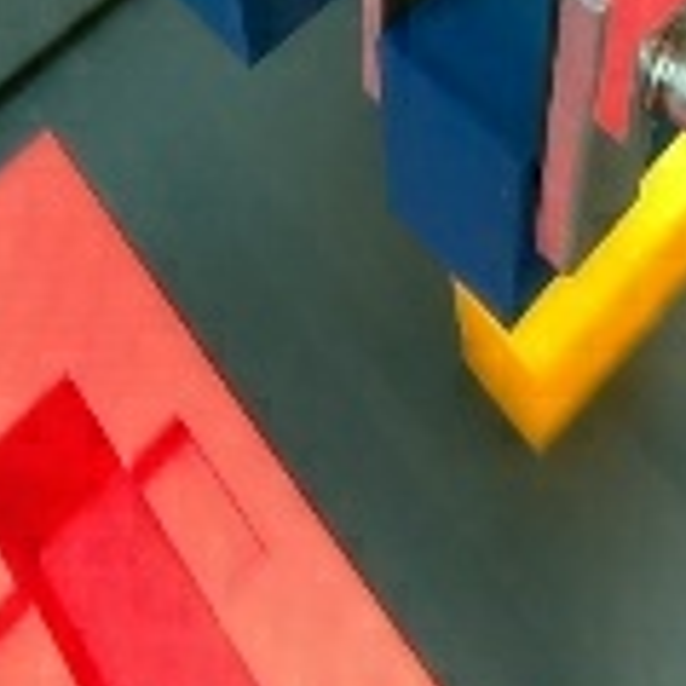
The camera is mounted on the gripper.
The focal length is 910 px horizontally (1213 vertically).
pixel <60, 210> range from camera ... 28.3 centimeters
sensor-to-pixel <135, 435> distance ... 24.8 centimeters
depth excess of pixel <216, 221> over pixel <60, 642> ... 8.2 centimeters
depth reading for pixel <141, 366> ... 25.7 centimeters
